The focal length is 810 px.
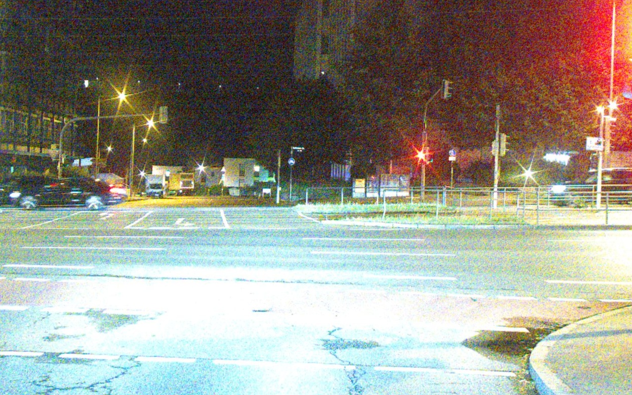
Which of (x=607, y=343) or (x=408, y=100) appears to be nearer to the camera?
(x=607, y=343)

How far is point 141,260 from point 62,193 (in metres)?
23.1

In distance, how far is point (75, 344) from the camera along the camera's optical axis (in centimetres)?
738

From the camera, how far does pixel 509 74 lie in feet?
175

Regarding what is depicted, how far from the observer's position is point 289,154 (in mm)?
58621

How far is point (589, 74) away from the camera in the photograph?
50.5 meters

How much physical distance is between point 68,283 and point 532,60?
46.5 meters

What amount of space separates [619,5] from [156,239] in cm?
4020

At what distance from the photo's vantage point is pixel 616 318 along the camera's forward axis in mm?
9723

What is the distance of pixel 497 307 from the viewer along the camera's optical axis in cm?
1057

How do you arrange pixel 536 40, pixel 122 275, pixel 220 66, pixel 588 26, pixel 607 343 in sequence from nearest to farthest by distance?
pixel 607 343
pixel 122 275
pixel 220 66
pixel 588 26
pixel 536 40

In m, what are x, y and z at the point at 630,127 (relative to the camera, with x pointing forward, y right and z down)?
(50.99, 19.24, -4.08)

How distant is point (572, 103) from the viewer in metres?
51.3

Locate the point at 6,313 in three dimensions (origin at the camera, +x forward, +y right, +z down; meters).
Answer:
(8.88, -3.42, 1.23)

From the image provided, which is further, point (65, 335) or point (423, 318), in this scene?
point (423, 318)

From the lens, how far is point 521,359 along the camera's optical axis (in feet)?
25.0

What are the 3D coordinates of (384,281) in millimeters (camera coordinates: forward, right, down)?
(12829, 1058, 1241)

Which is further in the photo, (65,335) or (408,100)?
(408,100)

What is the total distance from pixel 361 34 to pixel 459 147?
36.3ft

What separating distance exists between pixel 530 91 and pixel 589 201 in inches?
660

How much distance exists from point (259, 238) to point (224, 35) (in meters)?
12.9

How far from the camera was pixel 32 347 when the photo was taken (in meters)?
7.23

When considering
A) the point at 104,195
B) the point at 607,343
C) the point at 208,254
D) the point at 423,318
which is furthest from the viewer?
the point at 104,195
